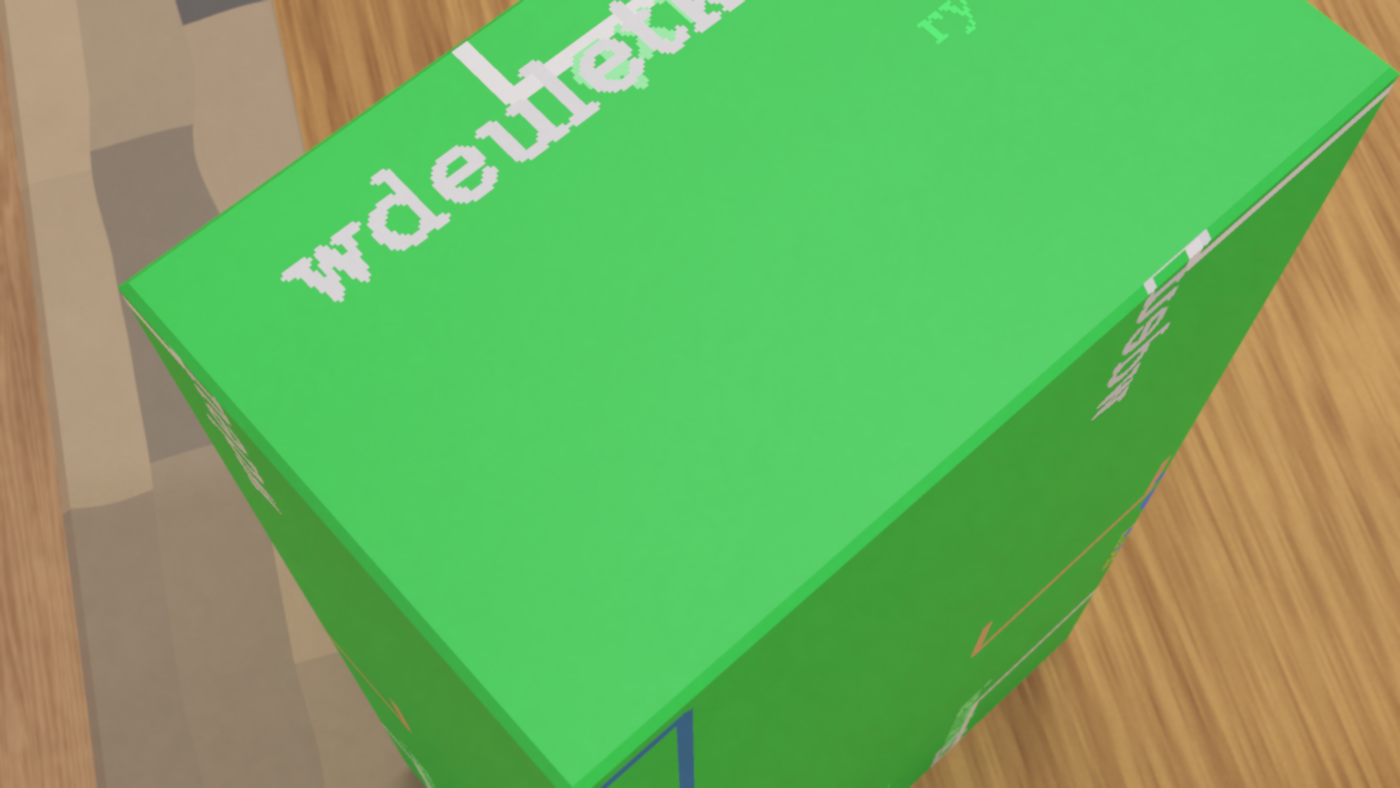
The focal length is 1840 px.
Prompt: Depth estimate for the point at (990, 575), please.
Response: Approx. 7.6 inches.

Prompt: For my depth test, please say which of the point at (962, 720) and the point at (1032, 197) is the farther object.
Response: The point at (962, 720).

Prompt: distance from camera to the point at (657, 37)?
Response: Approx. 6.2 inches.

Prompt: Looking at this photo, what's the depth of the point at (702, 355)?
Response: Approx. 5.7 inches.

Prompt: What is the distance between the camera and the point at (1109, 524)?
Response: Approx. 9.2 inches.

Prompt: From the camera's point of view, is the point at (570, 322) more than 4 inches away?
Response: Yes.

Prompt: How far from the point at (657, 37) is the point at (702, 355)?
Response: Approx. 1.2 inches.

